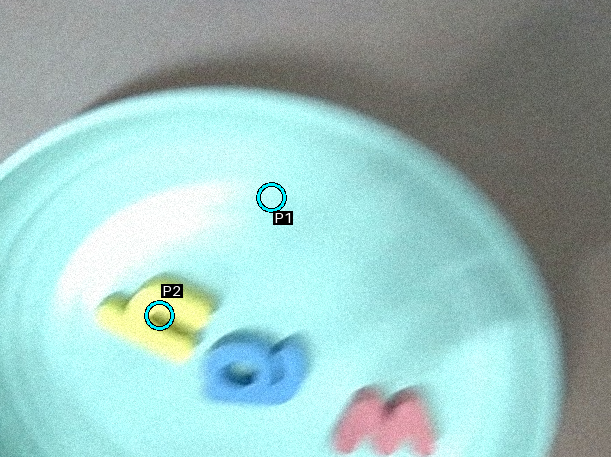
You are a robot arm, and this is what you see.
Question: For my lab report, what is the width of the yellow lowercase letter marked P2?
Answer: 1.1 inches

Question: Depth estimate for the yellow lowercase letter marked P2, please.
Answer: 8.7 inches

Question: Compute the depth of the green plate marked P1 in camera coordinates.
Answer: 8.0 inches

